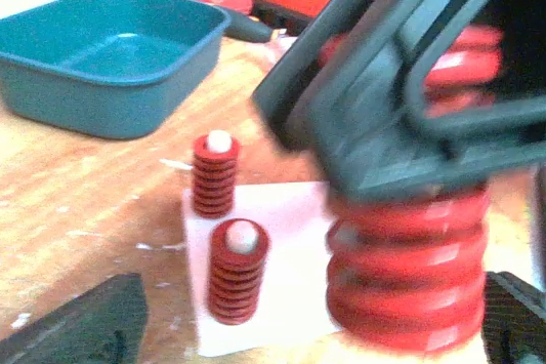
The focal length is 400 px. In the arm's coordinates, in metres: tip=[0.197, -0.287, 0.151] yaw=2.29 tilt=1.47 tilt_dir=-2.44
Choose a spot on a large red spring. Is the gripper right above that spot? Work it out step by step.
Large red spring: pixel (407, 276)
Where the gripper would land: below the image
Offset right in the image ≈ 0.009 m
Offset up in the image ≈ -0.024 m (measured parallel to the ground, though from here the point appears above the landing spot)
Image right, in the arm's axes = (cos(yaw), sin(yaw)) = (cos(2.29), sin(2.29)) = (-0.659, 0.752)
Image up, in the arm's axes = (-sin(yaw), cos(yaw)) = (-0.752, -0.659)
Move = offset right · image right + offset up · image up = 0.009 · (-0.659, 0.752) + (-0.024) · (-0.752, -0.659) = (0.012, 0.023) m
New position = tip + move = (0.197, -0.287) + (0.012, 0.023) = (0.209, -0.264) m
Distance to move = √(0.012² + 0.023²) = 0.026 m
Lined up (within 0.02 m)? 0.026 ≥ 0.02, so no
